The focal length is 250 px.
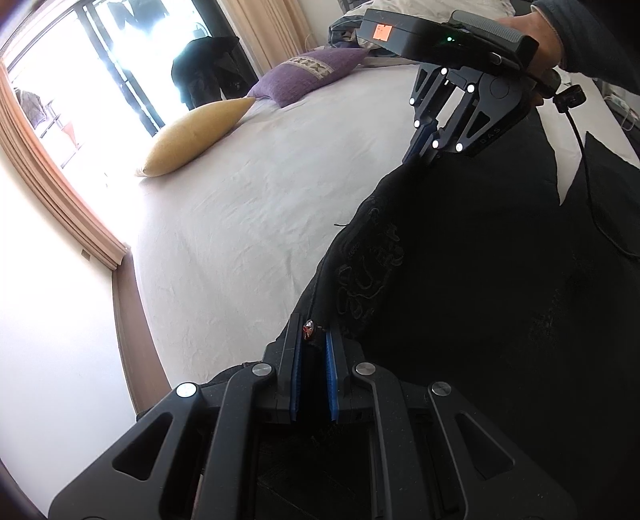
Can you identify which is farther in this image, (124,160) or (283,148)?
(124,160)

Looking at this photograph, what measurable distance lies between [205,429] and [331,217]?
1.043 feet

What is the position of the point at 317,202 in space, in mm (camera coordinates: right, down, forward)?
(9, -85, 379)

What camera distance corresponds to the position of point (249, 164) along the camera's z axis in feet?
1.794

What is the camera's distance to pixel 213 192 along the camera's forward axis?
0.513 meters

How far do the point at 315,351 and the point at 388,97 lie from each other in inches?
28.98

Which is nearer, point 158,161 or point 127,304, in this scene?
point 158,161

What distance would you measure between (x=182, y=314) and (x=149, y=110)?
9.173 feet

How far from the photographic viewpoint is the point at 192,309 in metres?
0.318

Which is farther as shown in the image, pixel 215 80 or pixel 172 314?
pixel 215 80

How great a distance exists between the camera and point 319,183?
1.351 ft

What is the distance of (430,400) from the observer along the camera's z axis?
6.0 cm

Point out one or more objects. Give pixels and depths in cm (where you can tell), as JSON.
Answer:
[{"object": "white bed", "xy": [259, 200], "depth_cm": 42.8}, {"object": "purple pillow", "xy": [308, 77], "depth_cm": 80.3}, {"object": "cable", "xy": [588, 180]}, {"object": "yellow pillow", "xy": [196, 135], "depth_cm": 67.4}, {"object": "dark garment", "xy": [208, 67], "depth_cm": 149.6}]

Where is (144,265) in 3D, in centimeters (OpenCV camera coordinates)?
(-34.6, 1.8, 43.0)

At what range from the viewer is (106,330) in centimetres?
97.2

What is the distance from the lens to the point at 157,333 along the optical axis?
0.308 metres

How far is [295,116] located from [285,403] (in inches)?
31.13

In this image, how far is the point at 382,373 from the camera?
7.3 cm
